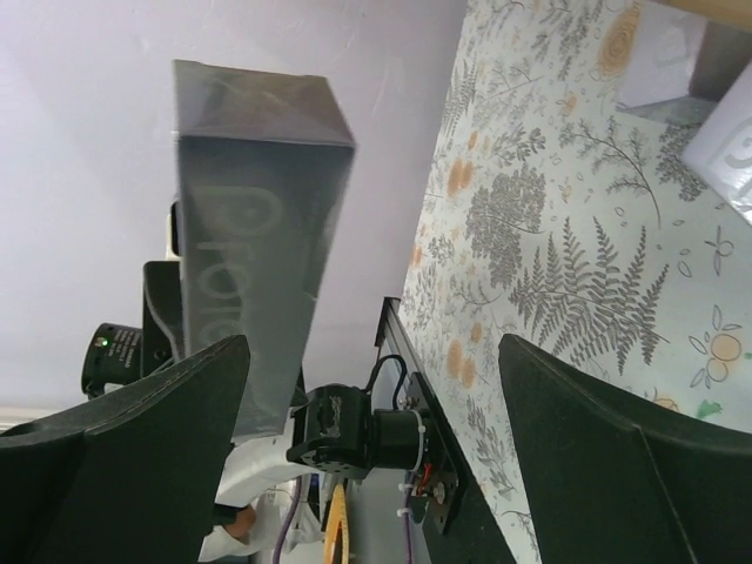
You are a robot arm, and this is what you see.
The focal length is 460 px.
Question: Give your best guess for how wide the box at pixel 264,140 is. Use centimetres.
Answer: 3.9cm.

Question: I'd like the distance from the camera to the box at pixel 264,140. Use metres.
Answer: 0.105m.

